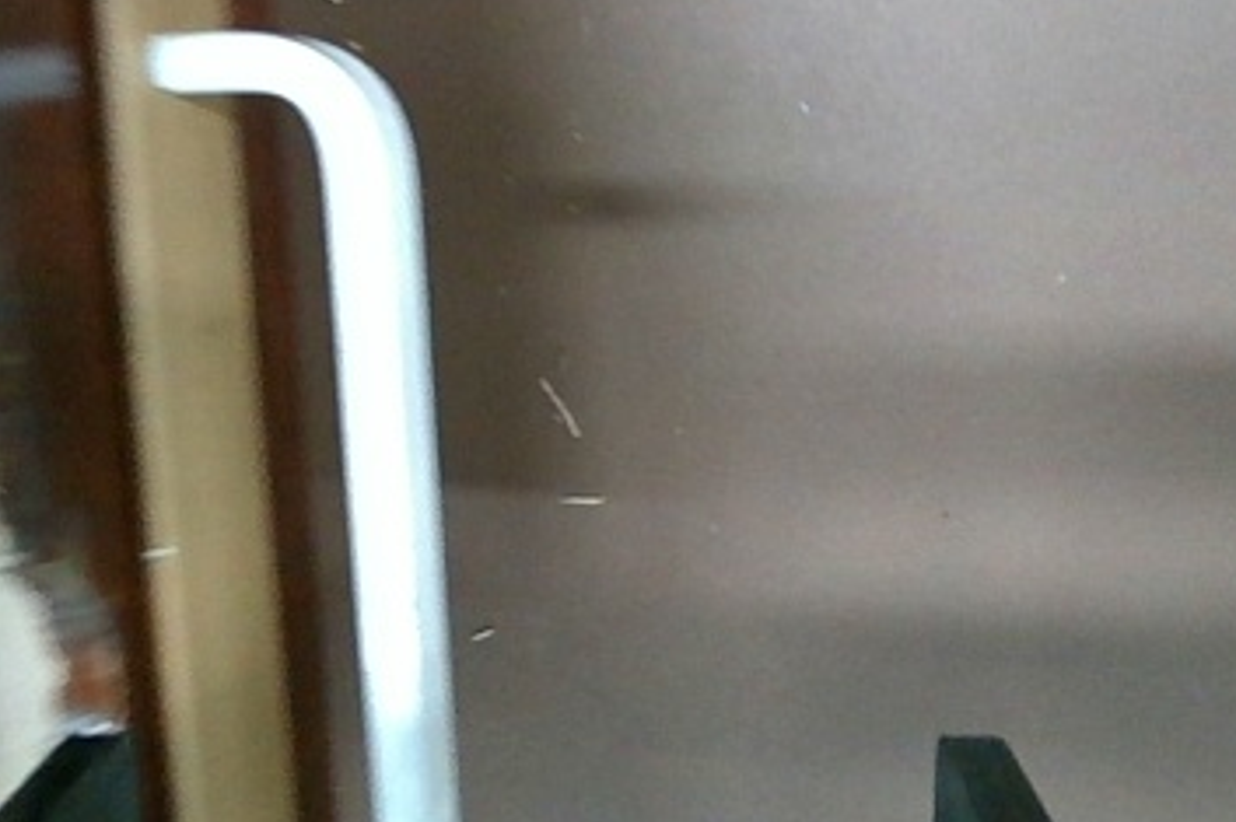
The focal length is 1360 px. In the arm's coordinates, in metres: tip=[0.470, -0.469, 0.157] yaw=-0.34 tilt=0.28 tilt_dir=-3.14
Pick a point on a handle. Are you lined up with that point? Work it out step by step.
Handle: pixel (376, 239)
Going straight down, the gripper lands at: (763, 391)
Gap right in the image ≈ -0.025 m
Gap up in the image ≈ 0.061 m
Image right, in the arm's axes = (cos(yaw), sin(yaw)) = (cos(-0.34), sin(-0.34)) = (0.943, -0.333)
Image up, in the arm's axes = (-sin(yaw), cos(yaw)) = (0.333, 0.943)
Move = gap right × image right + gap up × image up = -0.025 × (0.943, -0.333) + 0.061 × (0.333, 0.943) = (-0.003, 0.066) m
New position = tip + move = (0.470, -0.469) + (-0.003, 0.066) = (0.467, -0.403) m
Length of the move = √((-0.003)² + 0.066²) = 0.066 m
Lined up (within 0.02 m)? 0.066 ≥ 0.02, so no
